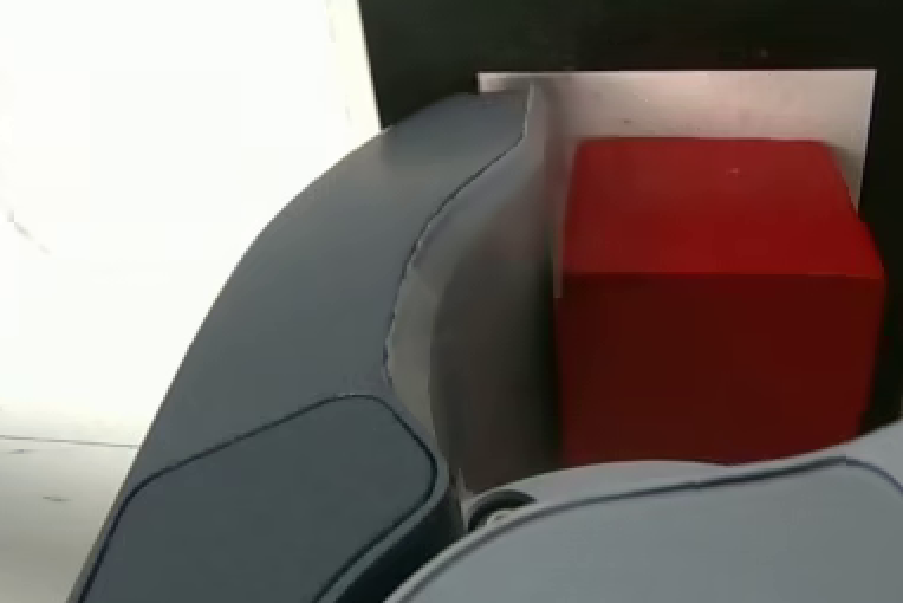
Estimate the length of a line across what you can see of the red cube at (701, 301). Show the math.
Physical span ≈ 4.1 cm
Opposite edges: (556, 301), (882, 301)
Span in pixels = 882 - 556 = 326 px
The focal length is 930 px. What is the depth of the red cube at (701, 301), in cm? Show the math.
Distance from the camera = focal length * physical span / span in pixels = 930 * 4.1 / 326 = 11.7 cm
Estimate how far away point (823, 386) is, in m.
0.123
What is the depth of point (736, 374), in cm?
12.2
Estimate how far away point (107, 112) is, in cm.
16.2
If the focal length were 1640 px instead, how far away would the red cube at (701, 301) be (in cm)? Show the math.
Distance from the camera = focal length * physical span / span in pixels = 1640 * 4.1 / 326 = 20.6 cm
